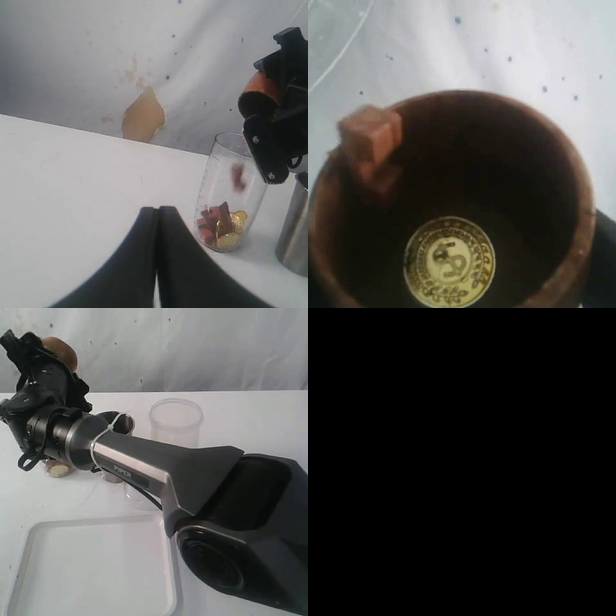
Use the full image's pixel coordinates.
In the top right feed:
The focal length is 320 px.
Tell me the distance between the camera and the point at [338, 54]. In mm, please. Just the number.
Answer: 492
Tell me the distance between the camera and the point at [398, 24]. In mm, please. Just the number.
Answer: 489
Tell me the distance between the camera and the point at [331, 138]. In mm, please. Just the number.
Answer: 517
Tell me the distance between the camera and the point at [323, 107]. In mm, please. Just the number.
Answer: 507
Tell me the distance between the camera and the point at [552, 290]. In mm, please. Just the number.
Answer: 63
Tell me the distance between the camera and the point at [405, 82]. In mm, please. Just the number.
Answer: 506
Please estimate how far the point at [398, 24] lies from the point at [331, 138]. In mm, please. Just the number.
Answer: 213
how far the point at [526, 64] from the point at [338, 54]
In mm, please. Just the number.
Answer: 300
